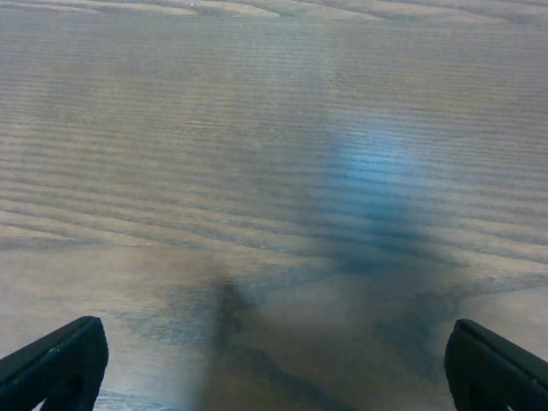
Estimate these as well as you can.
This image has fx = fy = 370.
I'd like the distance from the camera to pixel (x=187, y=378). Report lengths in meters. Around 0.162 m.
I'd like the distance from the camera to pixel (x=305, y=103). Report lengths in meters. Around 0.229 m.
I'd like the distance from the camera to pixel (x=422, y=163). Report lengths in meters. Around 0.207 m.
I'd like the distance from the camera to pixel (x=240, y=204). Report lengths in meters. Around 0.199 m.
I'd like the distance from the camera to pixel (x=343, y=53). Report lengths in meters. Around 0.248 m.
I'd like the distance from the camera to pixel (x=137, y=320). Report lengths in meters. Around 0.174 m.
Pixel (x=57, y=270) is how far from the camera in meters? Around 0.186 m.
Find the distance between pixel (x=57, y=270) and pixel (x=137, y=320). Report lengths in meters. Around 0.051 m.
